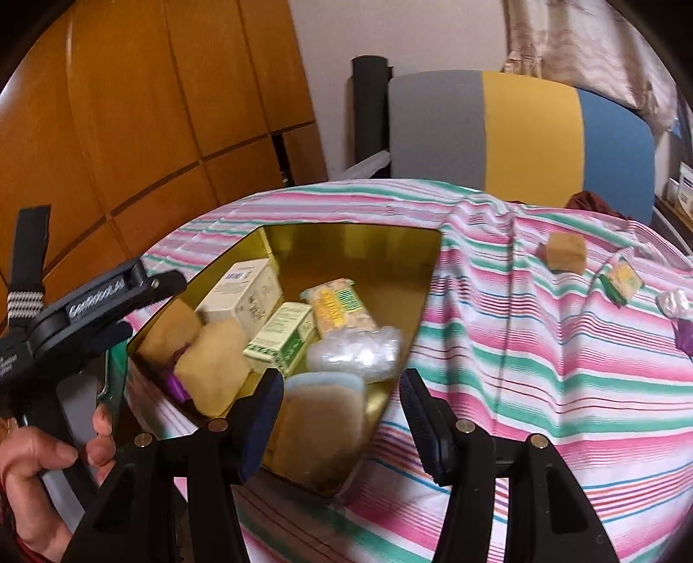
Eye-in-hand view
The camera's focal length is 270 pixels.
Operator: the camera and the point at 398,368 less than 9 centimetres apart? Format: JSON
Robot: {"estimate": false}
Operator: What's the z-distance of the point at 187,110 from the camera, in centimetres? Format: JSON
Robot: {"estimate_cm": 61.6}
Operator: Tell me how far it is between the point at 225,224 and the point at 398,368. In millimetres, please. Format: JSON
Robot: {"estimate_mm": 573}
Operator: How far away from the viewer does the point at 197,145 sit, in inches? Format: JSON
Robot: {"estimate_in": 28.0}
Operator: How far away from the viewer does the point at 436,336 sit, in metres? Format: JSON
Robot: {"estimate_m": 0.228}
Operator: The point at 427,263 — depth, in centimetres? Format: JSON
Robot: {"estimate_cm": 30.5}
